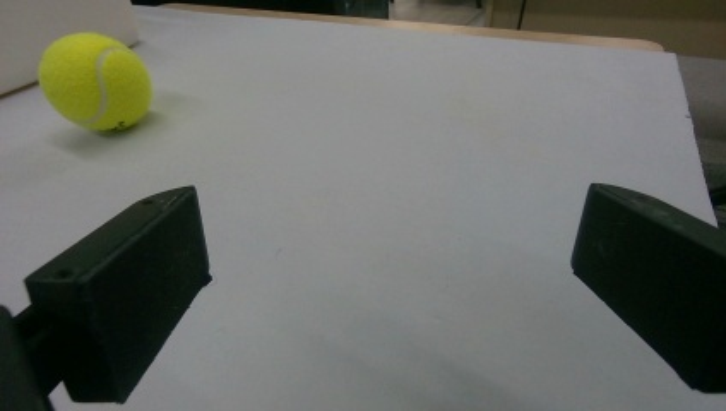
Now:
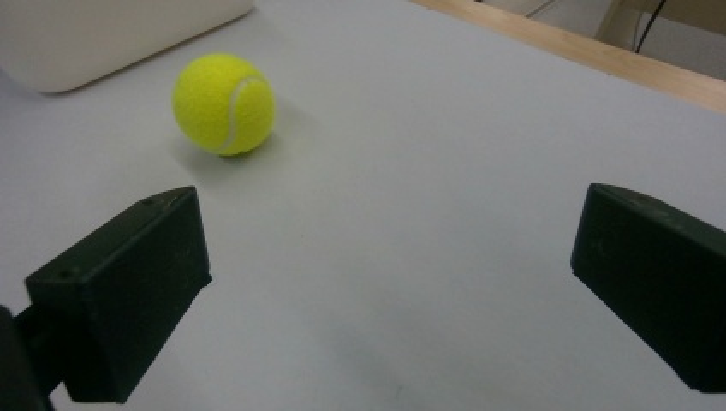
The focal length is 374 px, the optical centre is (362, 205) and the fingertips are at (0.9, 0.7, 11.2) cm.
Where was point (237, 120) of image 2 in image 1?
[107, 83]
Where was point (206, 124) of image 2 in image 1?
[74, 88]
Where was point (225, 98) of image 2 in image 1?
[90, 62]
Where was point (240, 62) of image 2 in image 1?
[107, 38]
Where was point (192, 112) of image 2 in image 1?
[58, 79]
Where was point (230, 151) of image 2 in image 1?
[107, 122]
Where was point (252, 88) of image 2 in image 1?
[119, 55]
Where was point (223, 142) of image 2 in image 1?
[96, 109]
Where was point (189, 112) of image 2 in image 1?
[55, 80]
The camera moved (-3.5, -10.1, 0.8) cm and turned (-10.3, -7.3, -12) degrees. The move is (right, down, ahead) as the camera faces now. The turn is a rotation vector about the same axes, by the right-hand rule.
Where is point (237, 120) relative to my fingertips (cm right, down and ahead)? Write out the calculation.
In image 1: (107, 83)
Lens distortion: small
With the camera's turn undone = (107, 83) rotated by (10.3, 7.3, 12) degrees = (190, -32)
Disparity in y = -32 − 120 = -152 px
Pixels from centre = -32 − 205 = -237 px
Depth = (focal length × move down − pixels from centre × move ahead) / disparity = (374 × (-10.1) − (-237) × 0.8) / (-152) = (-3777.4 − (-189.6)) / (-152) = -3587.8 / (-152) = 23.6 cm
Right of the camera = (x − centre x) × depth / focal length = (237 − 362) × 23.6 / 374 = -7.9 cm
Down from the camera = (y − centre y) × depth / focal length = (120 − 205) × 23.6 / 374 = -5.4 cm
Offset = (right, down, depth) − fingertips = (-7.9, -5.4, 23.6) − (0.9, 0.7, 11.2) = (-8.8, -6.1, 12.4) cm
If I closed now, would that point be between the fingertips? no
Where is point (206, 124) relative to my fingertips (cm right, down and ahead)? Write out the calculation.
In image 1: (74, 88)
Lens distortion: small
With the camera's turn undone = (74, 88) rotated by (10.3, 7.3, 12) degrees = (159, -32)
Disparity in y = -32 − 124 = -156 px
Pixels from centre = -32 − 205 = -237 px
Depth = (focal length × move down − pixels from centre × move ahead) / disparity = (374 × (-10.1) − (-237) × 0.8) / (-156) = (-3777.4 − (-189.6)) / (-156) = -3587.8 / (-156) = 23.0 cm
Right of the camera = (x − centre x) × depth / focal length = (206 − 362) × 23.0 / 374 = -9.6 cm
Down from the camera = (y − centre y) × depth / focal length = (124 − 205) × 23.0 / 374 = -5.0 cm
Offset = (right, down, depth) − fingertips = (-9.6, -5.0, 23.0) − (0.9, 0.7, 11.2) = (-10.5, -5.7, 11.8) cm
If I closed now, would that point be between the fingertips? no
